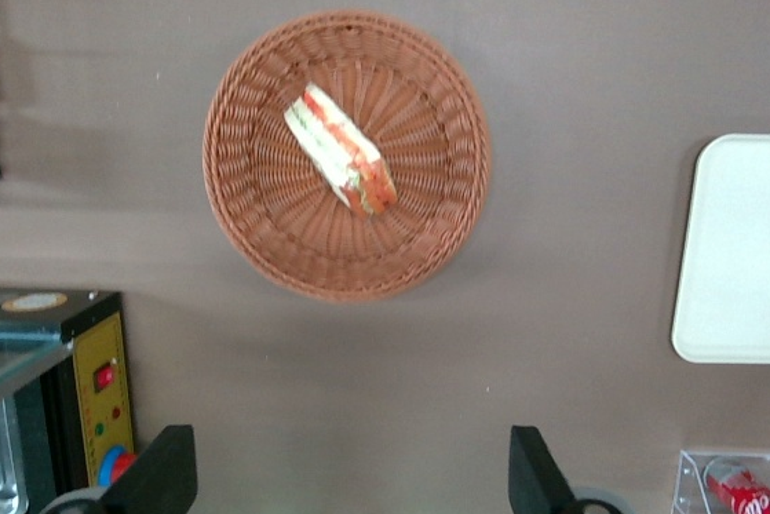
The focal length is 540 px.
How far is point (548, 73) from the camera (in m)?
0.572
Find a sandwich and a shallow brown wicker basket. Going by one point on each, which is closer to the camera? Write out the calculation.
Sandwich: pixel (340, 153), depth ≈ 48.4 cm
Shallow brown wicker basket: pixel (256, 230), depth ≈ 58.4 cm
Depths: 48.4 < 58.4
Closer: sandwich
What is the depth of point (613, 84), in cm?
57.4
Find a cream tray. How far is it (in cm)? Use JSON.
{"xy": [765, 250], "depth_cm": 61.1}
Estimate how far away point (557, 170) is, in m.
0.596
